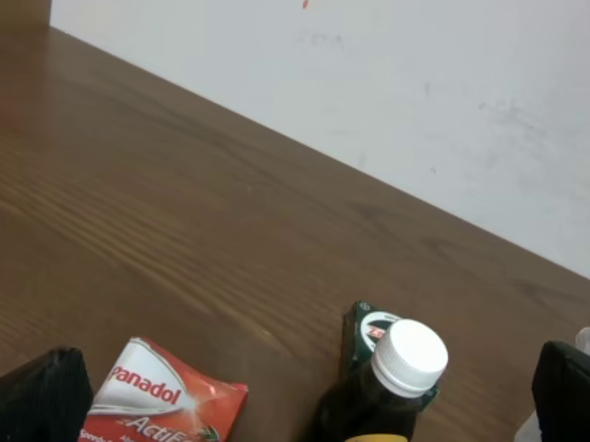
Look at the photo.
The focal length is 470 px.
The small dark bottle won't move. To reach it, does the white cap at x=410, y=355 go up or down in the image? Down.
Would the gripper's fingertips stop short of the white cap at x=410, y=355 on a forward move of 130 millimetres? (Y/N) N.
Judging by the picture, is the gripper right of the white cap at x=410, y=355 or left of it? Left.
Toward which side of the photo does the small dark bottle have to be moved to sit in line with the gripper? Left.
